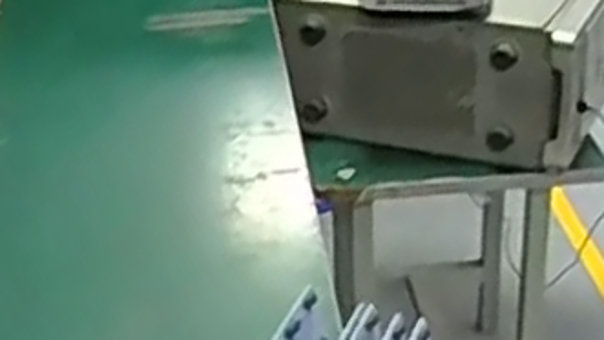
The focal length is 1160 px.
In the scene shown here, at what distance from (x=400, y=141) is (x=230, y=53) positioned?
0.387m

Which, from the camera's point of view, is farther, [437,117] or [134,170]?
[437,117]

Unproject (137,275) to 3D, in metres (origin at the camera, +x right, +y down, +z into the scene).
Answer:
(-0.117, 0.075, 0.836)

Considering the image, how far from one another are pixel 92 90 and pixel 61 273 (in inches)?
10.66

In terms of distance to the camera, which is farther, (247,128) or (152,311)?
(247,128)

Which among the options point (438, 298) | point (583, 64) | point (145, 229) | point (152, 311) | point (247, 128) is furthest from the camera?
point (438, 298)

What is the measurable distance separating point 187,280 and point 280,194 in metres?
0.103

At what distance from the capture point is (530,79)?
133.9cm

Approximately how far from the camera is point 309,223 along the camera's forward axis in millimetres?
855

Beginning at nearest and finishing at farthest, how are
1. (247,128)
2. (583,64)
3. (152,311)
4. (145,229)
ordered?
1. (152,311)
2. (145,229)
3. (247,128)
4. (583,64)

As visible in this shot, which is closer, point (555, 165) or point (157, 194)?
point (157, 194)

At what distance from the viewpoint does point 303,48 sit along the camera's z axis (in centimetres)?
143.5

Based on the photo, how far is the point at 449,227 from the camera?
6.035 feet

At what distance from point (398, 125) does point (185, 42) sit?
38.0 centimetres

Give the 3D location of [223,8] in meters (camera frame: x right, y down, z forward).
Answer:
(-0.079, -0.164, 1.192)

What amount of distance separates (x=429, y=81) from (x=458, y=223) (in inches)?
18.60

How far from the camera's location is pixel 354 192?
138.5 cm

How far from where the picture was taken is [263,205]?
2.900ft

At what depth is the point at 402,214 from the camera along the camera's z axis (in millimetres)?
1889

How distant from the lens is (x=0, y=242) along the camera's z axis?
850 mm

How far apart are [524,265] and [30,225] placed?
87.5cm

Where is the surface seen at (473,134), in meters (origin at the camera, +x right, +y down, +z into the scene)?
(0.205, -0.043, 1.383)

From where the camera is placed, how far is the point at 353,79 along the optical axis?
4.758 ft
